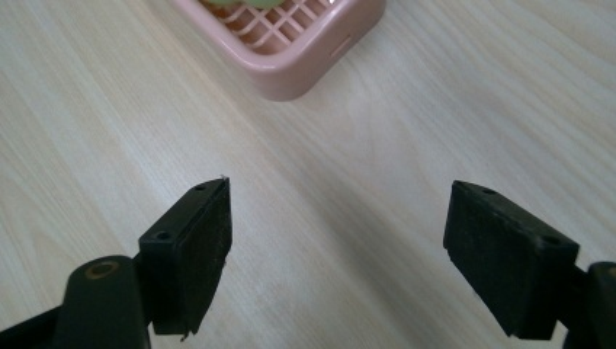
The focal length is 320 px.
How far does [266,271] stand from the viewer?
15.8 cm

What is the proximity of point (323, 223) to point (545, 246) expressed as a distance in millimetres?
101

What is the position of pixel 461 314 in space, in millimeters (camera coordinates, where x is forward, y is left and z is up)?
(145, -71, -65)

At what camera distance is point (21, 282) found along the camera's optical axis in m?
0.17

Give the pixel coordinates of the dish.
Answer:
[291, 44]

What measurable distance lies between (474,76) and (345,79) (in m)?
0.06

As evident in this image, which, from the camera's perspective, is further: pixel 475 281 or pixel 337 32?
pixel 337 32

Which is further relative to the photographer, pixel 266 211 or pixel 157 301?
pixel 266 211

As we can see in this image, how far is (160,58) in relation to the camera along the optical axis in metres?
0.17

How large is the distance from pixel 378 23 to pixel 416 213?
9.6cm

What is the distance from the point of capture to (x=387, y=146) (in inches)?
6.07

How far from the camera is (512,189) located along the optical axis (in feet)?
0.48

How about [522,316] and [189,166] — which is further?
[189,166]

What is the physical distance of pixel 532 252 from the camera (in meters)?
0.06

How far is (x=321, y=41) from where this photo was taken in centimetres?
13.2

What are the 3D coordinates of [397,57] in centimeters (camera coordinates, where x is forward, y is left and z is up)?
(15.7, -4.5, 5.8)

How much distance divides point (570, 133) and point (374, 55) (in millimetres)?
98

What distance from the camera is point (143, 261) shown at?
2.50 inches
